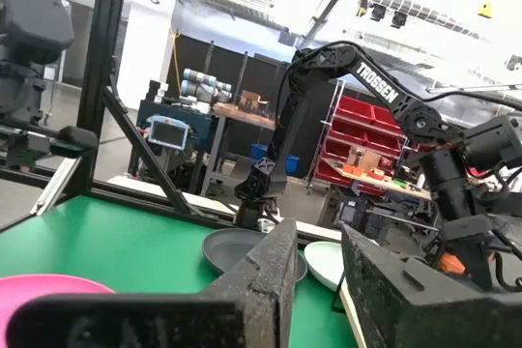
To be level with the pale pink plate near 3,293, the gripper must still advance 15.8 centimetres.
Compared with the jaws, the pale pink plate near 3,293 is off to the left.
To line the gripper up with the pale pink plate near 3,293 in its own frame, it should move 30.1 centimetres to the left and 17.0 centimetres down.
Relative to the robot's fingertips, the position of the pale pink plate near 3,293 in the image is lower.
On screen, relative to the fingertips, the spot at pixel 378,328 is lower.
